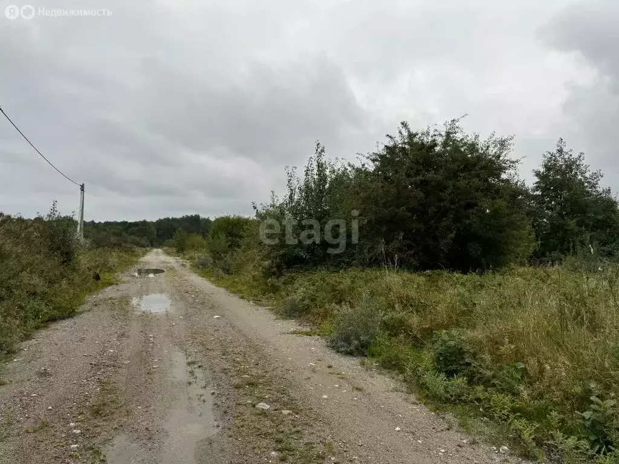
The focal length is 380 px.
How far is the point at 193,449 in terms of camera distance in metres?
3.47

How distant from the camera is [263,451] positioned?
348 cm

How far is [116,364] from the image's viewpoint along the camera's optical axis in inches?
226

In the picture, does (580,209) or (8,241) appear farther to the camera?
(580,209)

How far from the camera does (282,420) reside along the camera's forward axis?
161 inches

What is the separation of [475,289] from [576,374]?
430cm

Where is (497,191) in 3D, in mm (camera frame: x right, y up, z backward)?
(6626, 1440, -13562)

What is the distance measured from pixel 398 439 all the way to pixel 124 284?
14.0 meters

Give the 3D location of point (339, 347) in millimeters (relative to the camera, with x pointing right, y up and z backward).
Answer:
(527, -2040, -6770)

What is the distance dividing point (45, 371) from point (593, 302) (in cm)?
772

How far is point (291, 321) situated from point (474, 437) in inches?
234

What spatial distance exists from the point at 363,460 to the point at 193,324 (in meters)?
5.96

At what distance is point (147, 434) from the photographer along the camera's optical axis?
3703 millimetres

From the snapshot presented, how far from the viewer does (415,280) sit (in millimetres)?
9461

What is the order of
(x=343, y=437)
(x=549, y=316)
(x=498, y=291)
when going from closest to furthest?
(x=343, y=437)
(x=549, y=316)
(x=498, y=291)

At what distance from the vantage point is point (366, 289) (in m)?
9.10

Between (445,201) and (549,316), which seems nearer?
(549,316)

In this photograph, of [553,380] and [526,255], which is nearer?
[553,380]

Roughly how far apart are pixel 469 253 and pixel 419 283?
5383 mm

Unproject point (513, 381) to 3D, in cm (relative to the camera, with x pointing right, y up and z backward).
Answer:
(243, -178, -458)

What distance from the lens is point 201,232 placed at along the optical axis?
2435 inches

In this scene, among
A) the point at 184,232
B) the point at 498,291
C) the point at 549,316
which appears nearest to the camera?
the point at 549,316

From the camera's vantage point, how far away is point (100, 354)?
6.16m
